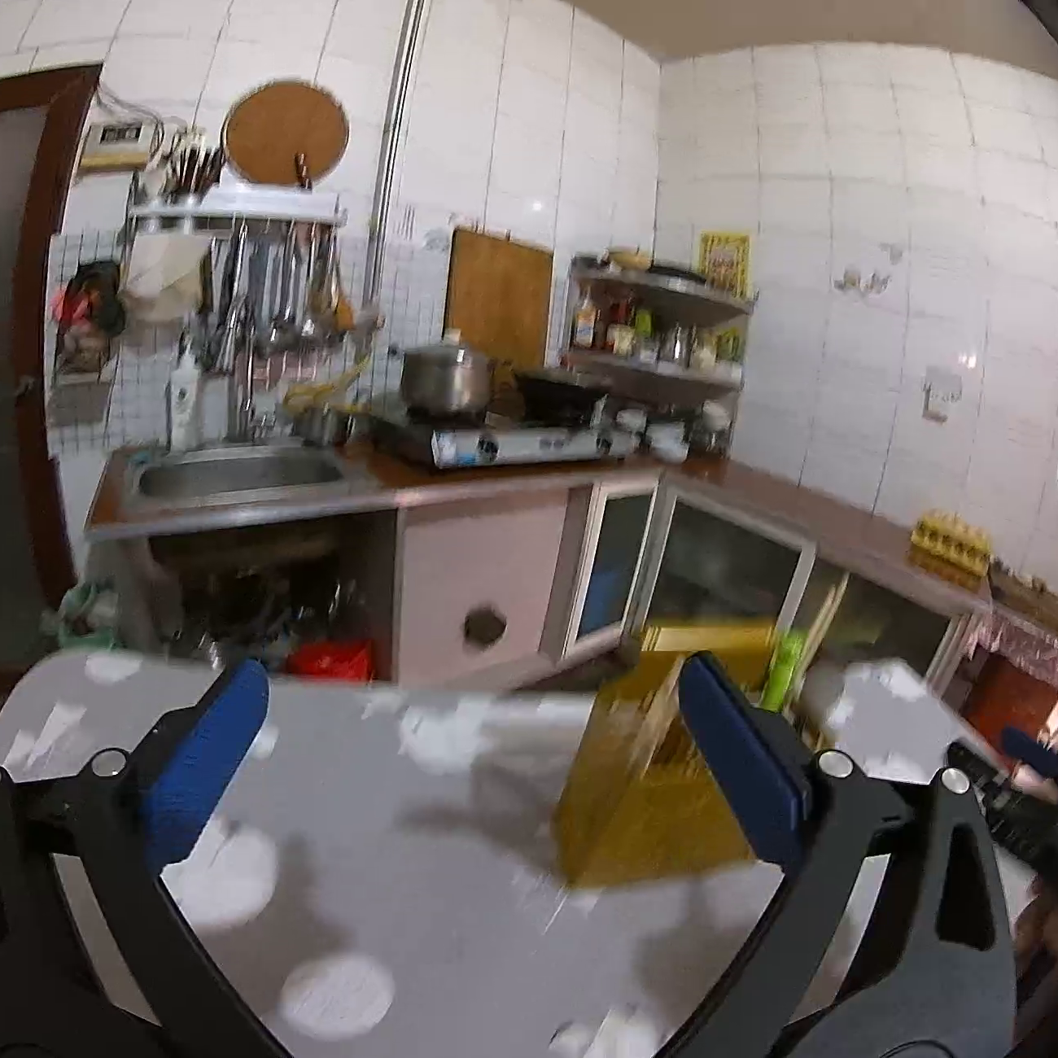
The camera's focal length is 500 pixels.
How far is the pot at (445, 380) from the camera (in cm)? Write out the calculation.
Physical size ≈ 23.1 cm
Edge pixels: (401, 376), (492, 376)
Apparent size = 492 - 401 = 91 px
Distance = focal length · physical size / apparent size = 500 · 23.1 / 91 = 126.9 cm
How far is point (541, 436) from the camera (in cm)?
126.4
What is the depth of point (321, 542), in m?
1.035
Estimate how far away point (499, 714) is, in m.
0.419
